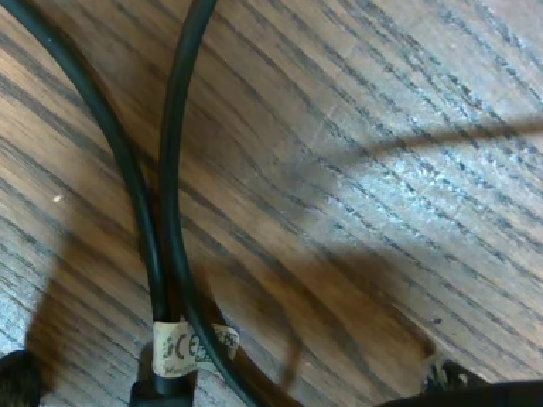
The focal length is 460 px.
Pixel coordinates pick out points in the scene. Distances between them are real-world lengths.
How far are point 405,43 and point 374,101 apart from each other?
0.01 m

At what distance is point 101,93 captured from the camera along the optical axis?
0.261 ft

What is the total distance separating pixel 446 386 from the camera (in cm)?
8.8

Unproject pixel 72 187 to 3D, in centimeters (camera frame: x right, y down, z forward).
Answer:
(-3.8, -0.3, 8.5)

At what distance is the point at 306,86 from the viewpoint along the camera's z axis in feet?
0.28

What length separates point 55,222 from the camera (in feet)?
0.28

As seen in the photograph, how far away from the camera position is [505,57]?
0.09 m

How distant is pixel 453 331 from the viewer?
0.319ft

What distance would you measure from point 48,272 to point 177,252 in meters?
0.03

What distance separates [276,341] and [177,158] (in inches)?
1.68

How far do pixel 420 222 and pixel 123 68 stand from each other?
63 millimetres

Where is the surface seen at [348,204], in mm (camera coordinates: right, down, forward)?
(15, 0, 89)

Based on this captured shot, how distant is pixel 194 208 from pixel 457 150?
5.0 centimetres

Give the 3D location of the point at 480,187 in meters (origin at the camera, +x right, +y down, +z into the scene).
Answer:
(0.039, -0.003, 0.091)

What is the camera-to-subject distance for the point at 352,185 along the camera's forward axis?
0.09 metres

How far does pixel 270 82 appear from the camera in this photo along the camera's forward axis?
0.273ft

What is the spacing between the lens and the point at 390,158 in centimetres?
8.8

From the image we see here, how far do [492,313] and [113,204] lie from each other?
0.08m

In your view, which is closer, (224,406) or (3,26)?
(3,26)
